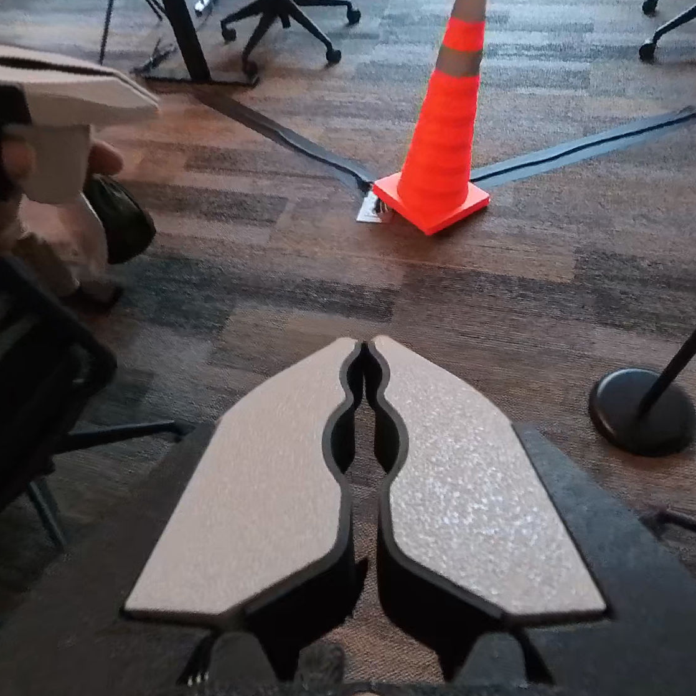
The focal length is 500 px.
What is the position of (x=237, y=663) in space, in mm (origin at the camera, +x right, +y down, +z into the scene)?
(-13, 37, 56)

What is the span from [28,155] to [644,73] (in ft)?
8.178

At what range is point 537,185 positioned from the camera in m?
1.756

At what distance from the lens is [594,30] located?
90.42 inches

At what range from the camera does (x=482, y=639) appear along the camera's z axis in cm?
5.9

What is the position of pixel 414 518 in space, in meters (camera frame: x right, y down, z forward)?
(0.010, 0.026, 0.075)

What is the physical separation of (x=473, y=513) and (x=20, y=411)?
3.487 ft

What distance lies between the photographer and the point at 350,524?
75 millimetres

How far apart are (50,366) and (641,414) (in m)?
1.293

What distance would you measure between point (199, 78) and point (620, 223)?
1942 millimetres

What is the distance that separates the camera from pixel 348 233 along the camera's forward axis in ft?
5.709

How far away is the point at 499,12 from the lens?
98.14 inches

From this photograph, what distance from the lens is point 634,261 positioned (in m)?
1.509

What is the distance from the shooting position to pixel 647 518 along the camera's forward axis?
3.386ft

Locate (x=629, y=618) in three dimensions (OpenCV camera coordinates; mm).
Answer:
(36, 34, 60)

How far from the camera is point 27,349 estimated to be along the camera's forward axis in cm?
92.6
